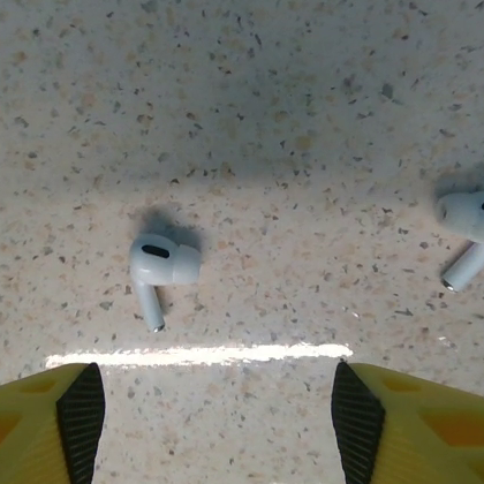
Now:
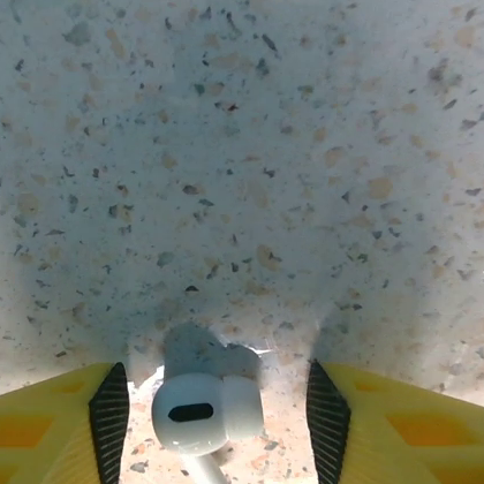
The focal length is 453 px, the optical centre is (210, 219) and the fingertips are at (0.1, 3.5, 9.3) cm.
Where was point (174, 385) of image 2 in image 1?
[148, 236]
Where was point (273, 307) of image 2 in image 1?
[223, 205]
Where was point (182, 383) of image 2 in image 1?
[153, 236]
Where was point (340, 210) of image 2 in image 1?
[277, 151]
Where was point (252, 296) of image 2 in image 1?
[212, 195]
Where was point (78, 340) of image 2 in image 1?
[92, 201]
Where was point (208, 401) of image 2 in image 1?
[167, 250]
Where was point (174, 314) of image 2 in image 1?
[159, 196]
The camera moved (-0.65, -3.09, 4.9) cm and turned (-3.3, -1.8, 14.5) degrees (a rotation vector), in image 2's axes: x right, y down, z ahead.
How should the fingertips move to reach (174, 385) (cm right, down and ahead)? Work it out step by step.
Same point in image 1: (148, 236)
Lens distortion: small
With the camera's turn undone = (148, 236) rotated by (3.3, 1.8, -14.5) degrees = (165, 223)
Disparity in y = 223 - 385 = -162 px
Pixels from centre = 223 - 219 = 4 px
Depth = (focal length * move down - pixels from centre * move ahead) / disparity = (453 * (-3.09) - 4 * 4.9) / (-162) = (-1399.77 - 19.6) / (-162) = -1419.37 / (-162) = 8.8 cm
Right of the camera = (x - centre x) * depth / focal length = (174 - 210) * 8.8 / 453 = -0.7 cm
Down from the camera = (y - centre y) * depth / focal length = (385 - 219) * 8.8 / 453 = 3.2 cm
From the fingertips = (right, down, depth) - fingertips = (-0.7, 3.2, 8.8) - (0.1, 3.5, 9.3) = (-0.8, -0.3, -0.5) cm
Between the fingers? yes
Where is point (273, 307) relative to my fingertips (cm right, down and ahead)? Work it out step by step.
Same point in image 1: (223, 205)
Lens distortion: small
With the camera's turn undone = (223, 205) rotated by (3.3, 1.8, -14.5) degrees = (230, 174)
Disparity in y = 174 - 307 = -133 px
Pixels from centre = 174 - 219 = -45 px
Depth = (focal length * move down - pixels from centre * move ahead) / disparity = (453 * (-3.09) - (-45) * 4.9) / (-133) = (-1399.77 - (-220.5)) / (-133) = -1179.27 / (-133) = 8.9 cm
Right of the camera = (x - centre x) * depth / focal length = (273 - 210) * 8.9 / 453 = 1.2 cm
Down from the camera = (y - centre y) * depth / focal length = (307 - 219) * 8.9 / 453 = 1.7 cm
From the fingertips = (right, down, depth) - fingertips = (1.2, 1.7, 8.9) - (0.1, 3.5, 9.3) = (1.1, -1.8, -0.4) cm
Between the fingers? maybe
